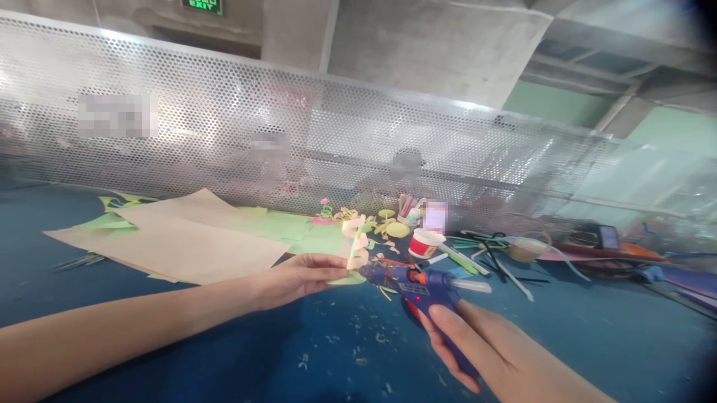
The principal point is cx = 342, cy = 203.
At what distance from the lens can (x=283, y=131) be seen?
1225 millimetres

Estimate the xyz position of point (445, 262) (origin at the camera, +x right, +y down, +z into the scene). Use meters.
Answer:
(0.254, 0.192, 0.438)

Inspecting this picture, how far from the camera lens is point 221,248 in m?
0.33

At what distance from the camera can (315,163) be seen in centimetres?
128.7

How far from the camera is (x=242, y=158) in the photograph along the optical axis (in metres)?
1.31

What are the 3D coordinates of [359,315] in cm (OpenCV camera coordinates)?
(2.4, 20.9, 25.0)

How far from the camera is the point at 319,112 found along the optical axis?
1.21 meters

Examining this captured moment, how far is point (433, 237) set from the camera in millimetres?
407

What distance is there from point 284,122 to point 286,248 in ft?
3.98

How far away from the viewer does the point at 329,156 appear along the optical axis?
1276mm

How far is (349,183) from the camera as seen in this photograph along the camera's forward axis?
1.32 metres

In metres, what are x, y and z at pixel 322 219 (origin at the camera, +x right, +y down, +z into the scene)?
(-0.061, 0.064, 0.548)

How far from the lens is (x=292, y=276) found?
208mm

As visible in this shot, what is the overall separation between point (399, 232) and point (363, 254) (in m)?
0.29

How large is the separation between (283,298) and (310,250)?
0.569 ft

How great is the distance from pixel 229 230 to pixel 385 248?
0.37 metres

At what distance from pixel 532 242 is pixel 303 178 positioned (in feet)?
3.92
